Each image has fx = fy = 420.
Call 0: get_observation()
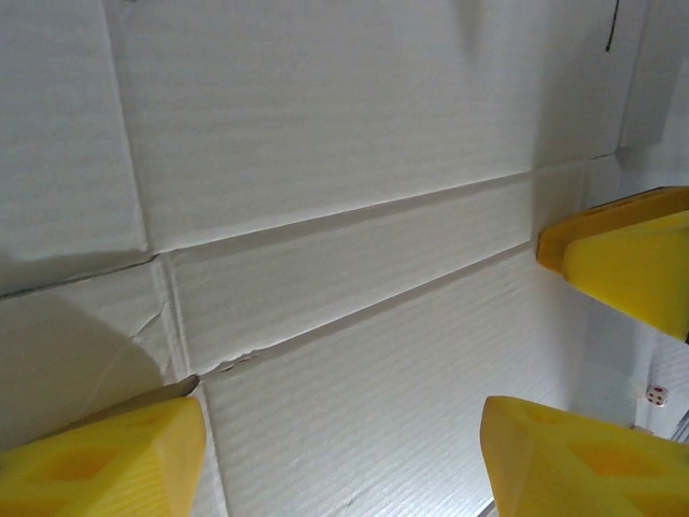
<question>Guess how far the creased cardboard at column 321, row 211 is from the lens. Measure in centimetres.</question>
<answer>10.8 cm</answer>
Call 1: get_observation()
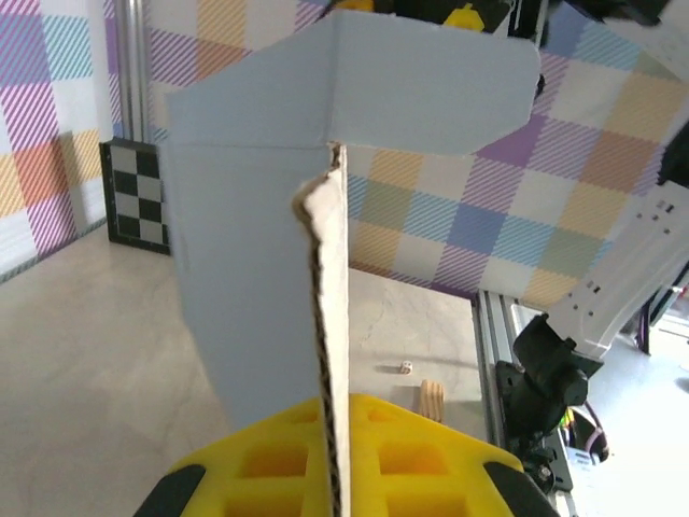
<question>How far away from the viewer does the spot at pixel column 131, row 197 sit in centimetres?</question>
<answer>70.0 cm</answer>
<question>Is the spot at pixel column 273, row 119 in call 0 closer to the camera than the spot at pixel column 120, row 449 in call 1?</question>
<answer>yes</answer>
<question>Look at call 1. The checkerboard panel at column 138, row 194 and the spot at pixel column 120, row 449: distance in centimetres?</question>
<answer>41.7 cm</answer>
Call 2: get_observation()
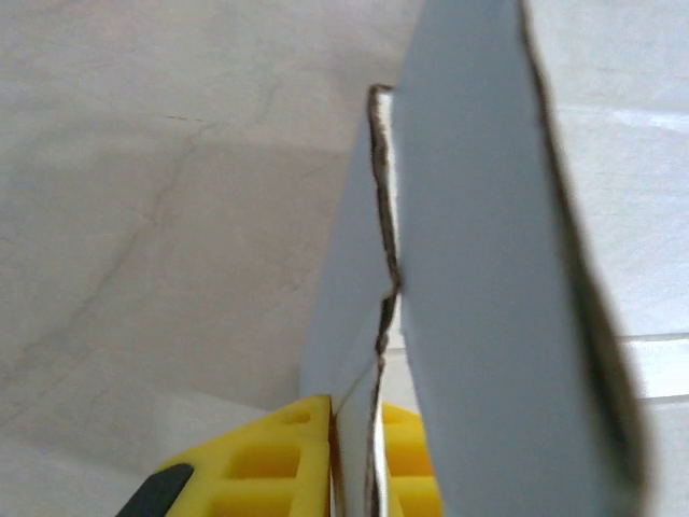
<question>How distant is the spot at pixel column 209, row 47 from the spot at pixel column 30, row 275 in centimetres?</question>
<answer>17.0 cm</answer>
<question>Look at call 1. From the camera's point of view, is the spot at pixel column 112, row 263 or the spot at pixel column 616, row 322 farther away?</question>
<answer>the spot at pixel column 112, row 263</answer>
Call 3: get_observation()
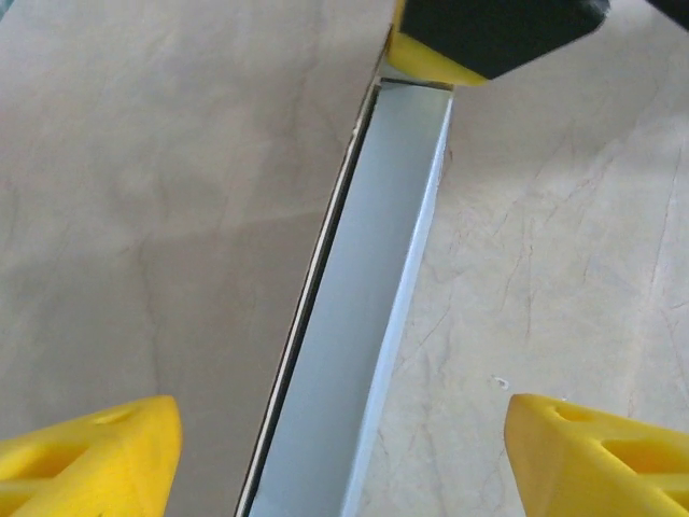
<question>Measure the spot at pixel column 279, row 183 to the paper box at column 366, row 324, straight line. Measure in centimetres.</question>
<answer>19.8 cm</answer>
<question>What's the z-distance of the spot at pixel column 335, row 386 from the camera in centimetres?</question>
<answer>14.0 cm</answer>
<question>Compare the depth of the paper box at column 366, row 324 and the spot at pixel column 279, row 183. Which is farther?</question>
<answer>the spot at pixel column 279, row 183</answer>
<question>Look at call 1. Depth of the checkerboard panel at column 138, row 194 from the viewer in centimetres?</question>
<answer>69.5 cm</answer>
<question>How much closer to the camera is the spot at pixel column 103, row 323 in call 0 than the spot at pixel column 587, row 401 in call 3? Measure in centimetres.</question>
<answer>16.3 cm</answer>
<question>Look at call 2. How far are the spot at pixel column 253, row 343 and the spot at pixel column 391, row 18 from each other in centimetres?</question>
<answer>27.6 cm</answer>
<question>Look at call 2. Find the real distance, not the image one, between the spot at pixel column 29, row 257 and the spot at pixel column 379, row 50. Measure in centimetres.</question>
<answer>25.1 cm</answer>
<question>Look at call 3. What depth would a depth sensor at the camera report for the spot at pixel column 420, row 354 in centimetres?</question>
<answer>26.5 cm</answer>
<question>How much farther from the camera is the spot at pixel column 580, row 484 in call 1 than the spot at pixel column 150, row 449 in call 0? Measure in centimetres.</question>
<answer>42.6 cm</answer>
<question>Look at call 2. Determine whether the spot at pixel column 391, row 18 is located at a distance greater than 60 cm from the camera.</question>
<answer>no</answer>
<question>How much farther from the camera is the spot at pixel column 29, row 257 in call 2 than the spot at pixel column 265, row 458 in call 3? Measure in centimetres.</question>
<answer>3.5 cm</answer>
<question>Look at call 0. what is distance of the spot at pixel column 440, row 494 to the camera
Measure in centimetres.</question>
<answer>17.7 cm</answer>
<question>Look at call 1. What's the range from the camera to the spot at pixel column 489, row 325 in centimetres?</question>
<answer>74.3 cm</answer>
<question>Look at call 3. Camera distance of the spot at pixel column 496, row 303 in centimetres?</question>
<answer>26.8 cm</answer>
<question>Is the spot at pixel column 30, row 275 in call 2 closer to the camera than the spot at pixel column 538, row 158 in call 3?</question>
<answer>yes</answer>
